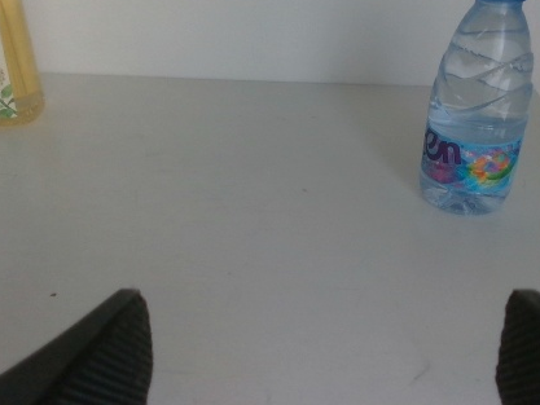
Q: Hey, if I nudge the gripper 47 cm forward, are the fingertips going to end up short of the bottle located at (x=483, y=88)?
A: no
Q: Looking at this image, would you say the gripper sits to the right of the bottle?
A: no
